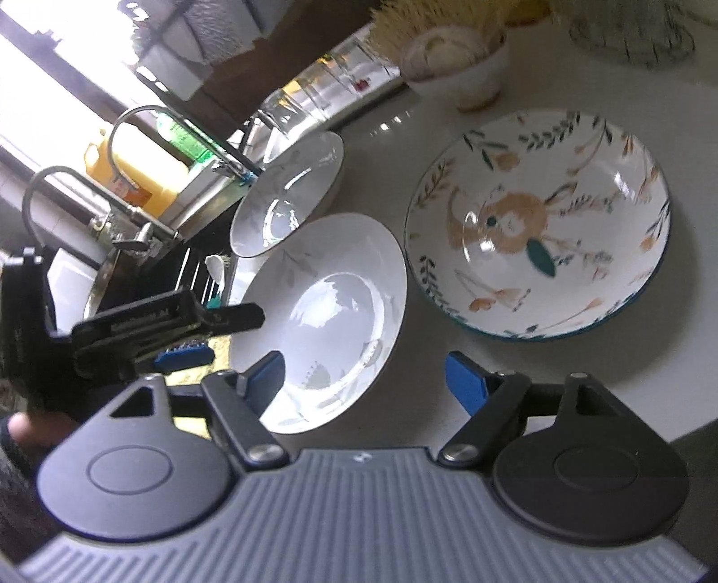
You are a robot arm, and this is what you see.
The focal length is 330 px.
* **the floral bowl at (539, 224) depth value:** 7.9 in
* **measured depth of pixel (356, 43):** 15.0 in
* **pixel (488, 24) distance from pixel (203, 115):** 17.3 in
* **farther one between pixel (443, 107) and pixel (203, 115):** pixel (203, 115)
* **pixel (379, 212) range from camera:** 12.3 in
* **depth reading for pixel (488, 24):** 9.0 in
* **pixel (333, 147) depth:** 14.4 in
* **pixel (575, 203) depth value:** 7.4 in
